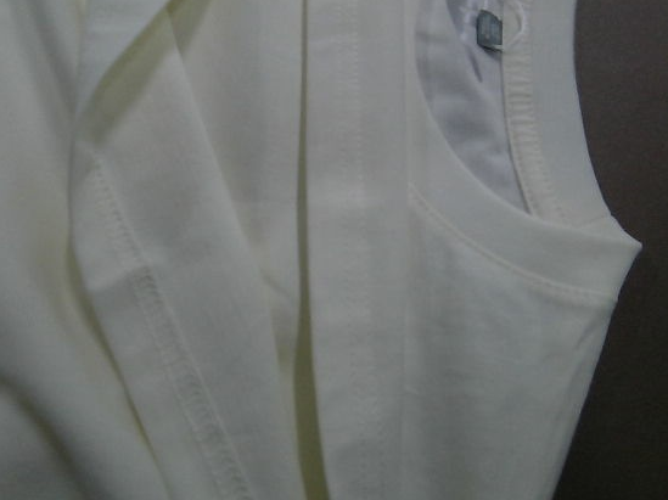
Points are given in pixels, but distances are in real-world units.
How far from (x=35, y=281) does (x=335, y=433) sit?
0.345ft

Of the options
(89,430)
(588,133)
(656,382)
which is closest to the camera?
(89,430)

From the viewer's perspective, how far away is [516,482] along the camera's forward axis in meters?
0.17

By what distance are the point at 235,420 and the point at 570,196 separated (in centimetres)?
13.6

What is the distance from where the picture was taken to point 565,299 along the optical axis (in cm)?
18.7

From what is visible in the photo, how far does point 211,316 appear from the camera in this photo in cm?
17.9

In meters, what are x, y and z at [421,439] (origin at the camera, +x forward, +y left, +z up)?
(0.180, -0.028, -0.060)

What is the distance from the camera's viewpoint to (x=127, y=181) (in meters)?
0.19

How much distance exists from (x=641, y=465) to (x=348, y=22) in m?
0.18

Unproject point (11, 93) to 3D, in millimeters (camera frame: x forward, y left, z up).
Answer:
(200, 115, 56)

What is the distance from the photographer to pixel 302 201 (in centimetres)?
19.5

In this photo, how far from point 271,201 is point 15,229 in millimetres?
83

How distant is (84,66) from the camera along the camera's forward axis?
188mm

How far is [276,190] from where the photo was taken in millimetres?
197

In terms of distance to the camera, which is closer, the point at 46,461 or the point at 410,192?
the point at 46,461

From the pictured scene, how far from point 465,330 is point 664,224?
0.08 metres

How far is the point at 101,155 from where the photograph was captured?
0.19 m

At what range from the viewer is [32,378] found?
0.17 metres

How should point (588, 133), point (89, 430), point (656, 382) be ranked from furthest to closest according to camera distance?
point (588, 133), point (656, 382), point (89, 430)

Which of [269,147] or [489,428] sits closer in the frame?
[489,428]

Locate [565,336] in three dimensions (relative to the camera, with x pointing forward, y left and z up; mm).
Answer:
(184, -75, -28)

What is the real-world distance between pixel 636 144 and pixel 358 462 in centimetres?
15.2

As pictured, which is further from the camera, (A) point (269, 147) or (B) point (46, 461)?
(A) point (269, 147)
